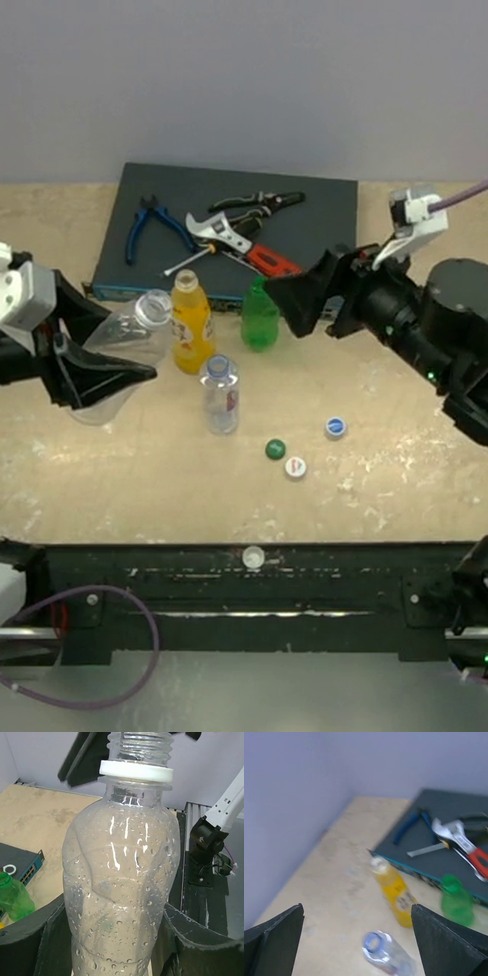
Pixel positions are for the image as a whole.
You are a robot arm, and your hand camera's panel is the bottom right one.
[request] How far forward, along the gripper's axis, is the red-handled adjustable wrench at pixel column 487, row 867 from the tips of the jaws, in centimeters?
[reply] 23.4
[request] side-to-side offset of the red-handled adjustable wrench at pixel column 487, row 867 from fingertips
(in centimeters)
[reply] 26.7 right
